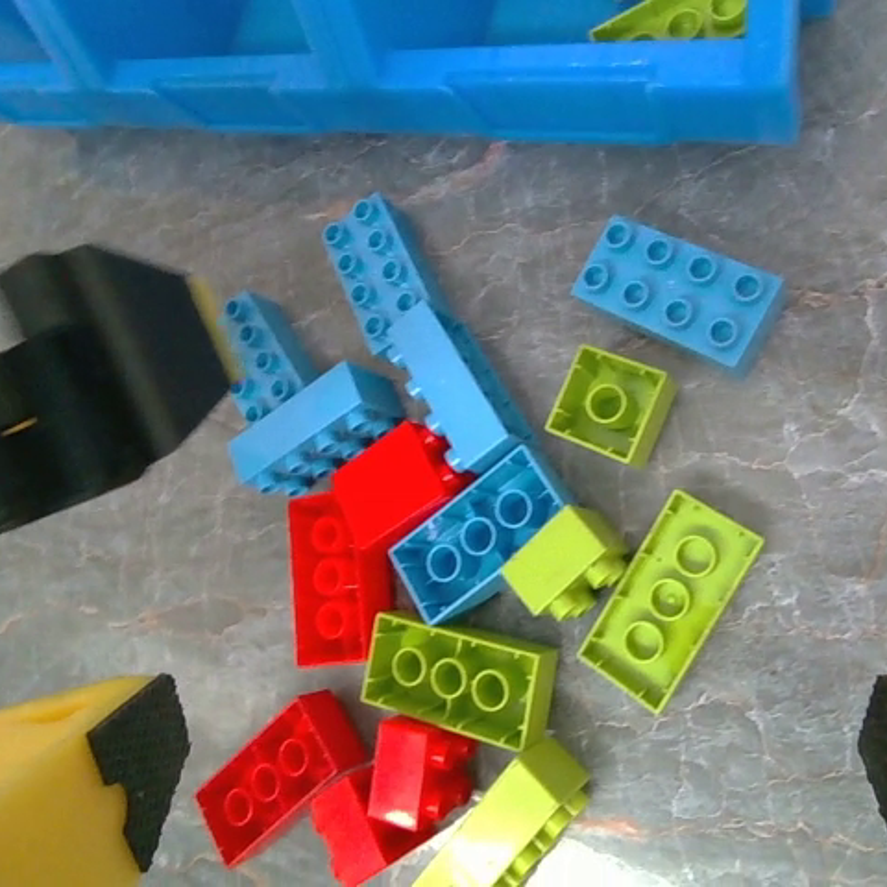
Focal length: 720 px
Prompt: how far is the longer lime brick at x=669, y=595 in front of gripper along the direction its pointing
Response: 11.9 centimetres

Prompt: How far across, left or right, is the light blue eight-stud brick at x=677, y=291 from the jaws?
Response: right: 5.1 centimetres

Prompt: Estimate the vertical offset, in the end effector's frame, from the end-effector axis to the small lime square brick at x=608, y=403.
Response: down: 2.5 centimetres

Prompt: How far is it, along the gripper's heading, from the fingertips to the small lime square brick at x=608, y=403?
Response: 15.8 centimetres

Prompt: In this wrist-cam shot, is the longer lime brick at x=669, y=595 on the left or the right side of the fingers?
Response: right

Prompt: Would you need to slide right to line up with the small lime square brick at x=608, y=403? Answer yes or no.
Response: yes

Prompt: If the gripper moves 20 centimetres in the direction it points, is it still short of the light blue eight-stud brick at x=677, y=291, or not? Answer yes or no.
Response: no

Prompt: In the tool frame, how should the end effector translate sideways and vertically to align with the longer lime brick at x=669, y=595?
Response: right: 4.8 centimetres, down: 7.6 centimetres

